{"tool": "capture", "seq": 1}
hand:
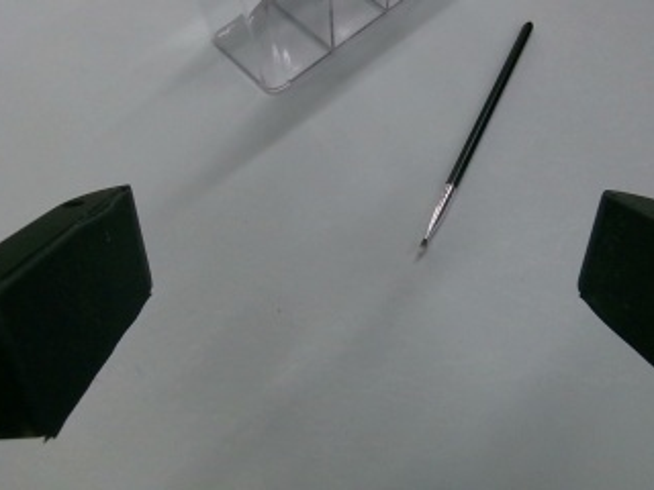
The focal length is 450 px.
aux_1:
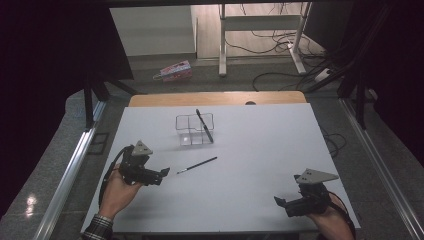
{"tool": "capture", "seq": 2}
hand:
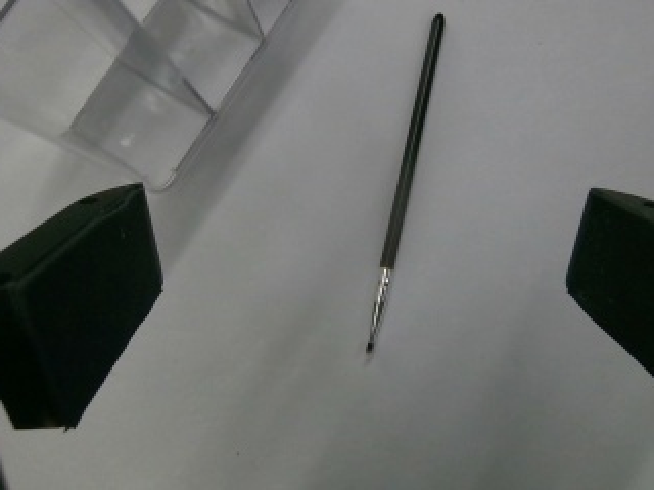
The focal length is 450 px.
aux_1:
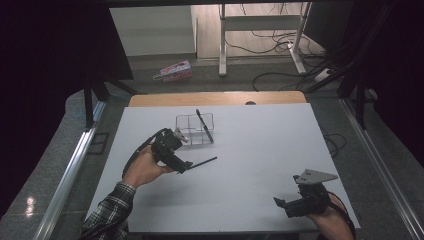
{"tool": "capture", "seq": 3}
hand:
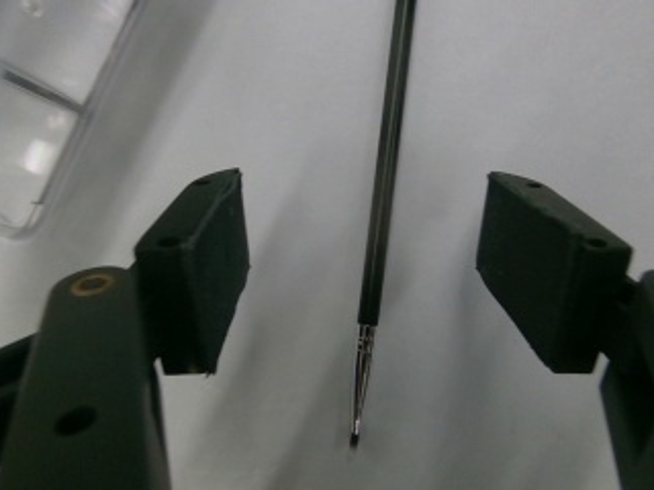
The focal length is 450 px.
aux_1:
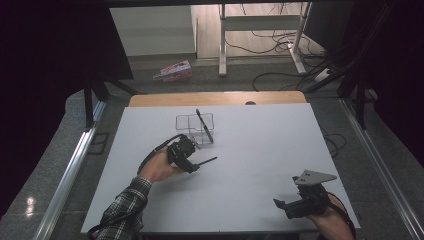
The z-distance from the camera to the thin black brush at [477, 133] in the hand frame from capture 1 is 214 mm.
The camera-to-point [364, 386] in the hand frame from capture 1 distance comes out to 177 mm.
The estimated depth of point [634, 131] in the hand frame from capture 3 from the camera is 123 mm.
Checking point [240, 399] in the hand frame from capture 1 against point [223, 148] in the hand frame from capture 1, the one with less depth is point [240, 399] in the hand frame from capture 1.
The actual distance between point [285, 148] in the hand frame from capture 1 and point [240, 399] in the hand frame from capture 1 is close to 119 mm.
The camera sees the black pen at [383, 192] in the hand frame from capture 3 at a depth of 126 mm.
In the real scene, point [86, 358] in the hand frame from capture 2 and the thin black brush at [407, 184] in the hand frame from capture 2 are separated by 142 mm, point to point.
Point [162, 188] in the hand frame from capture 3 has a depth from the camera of 132 mm.
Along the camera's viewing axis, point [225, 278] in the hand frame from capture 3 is 94 mm out.
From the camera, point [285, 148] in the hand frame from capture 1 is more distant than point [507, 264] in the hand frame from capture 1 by 30 mm.
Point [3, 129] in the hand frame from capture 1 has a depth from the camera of 238 mm.
